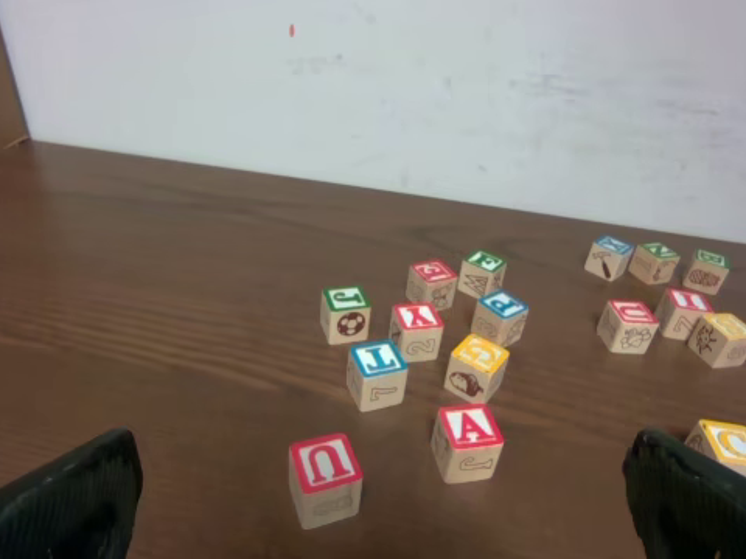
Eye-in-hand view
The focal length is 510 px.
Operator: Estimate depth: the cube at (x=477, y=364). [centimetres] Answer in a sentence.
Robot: That's 32 cm.
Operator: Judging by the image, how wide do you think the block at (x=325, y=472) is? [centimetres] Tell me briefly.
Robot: About 3 cm.
